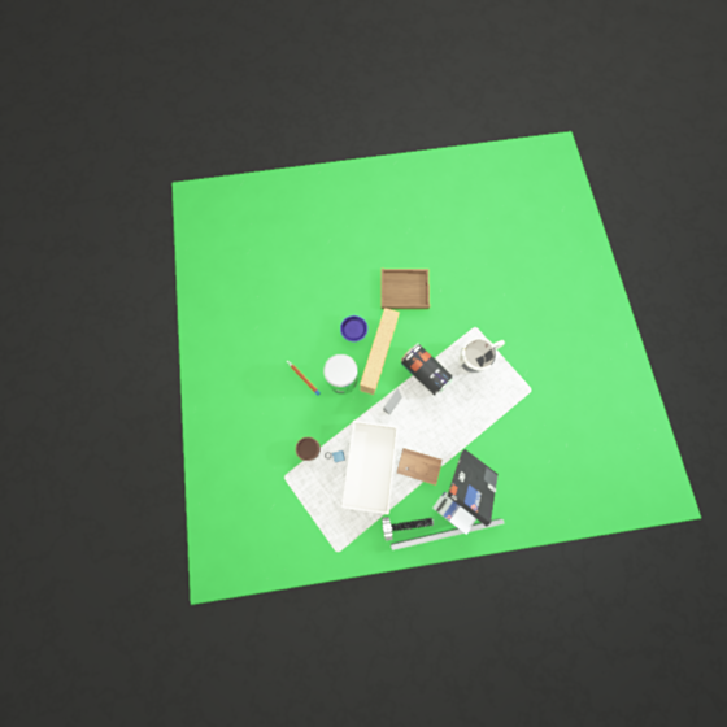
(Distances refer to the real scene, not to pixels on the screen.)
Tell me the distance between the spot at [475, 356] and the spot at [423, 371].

Approx. 16.1 cm.

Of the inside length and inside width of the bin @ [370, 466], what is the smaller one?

Approx. 9.6 cm.

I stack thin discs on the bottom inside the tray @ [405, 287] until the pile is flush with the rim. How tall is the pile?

Approx. 1.1 cm.

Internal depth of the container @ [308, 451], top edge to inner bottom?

Approx. 3.2 cm.

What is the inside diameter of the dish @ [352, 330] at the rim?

Approx. 6.2 cm.

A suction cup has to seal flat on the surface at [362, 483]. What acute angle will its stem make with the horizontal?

Approx. 90°.

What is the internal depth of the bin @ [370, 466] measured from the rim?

Approx. 4.2 cm.

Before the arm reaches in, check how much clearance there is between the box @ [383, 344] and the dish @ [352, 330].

Approx. 2.8 cm.

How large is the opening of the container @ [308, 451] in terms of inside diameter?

Approx. 4.8 cm.

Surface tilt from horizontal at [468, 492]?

Approx. 51°.

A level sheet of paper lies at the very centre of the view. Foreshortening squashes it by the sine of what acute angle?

Approx. 76°.

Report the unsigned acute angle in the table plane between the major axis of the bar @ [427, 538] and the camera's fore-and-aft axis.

Approx. 77°.

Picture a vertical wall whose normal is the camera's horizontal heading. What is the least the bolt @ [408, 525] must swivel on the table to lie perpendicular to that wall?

Approx. 81°.

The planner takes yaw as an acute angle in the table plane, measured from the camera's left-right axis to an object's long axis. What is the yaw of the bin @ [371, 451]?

Approx. 82°.

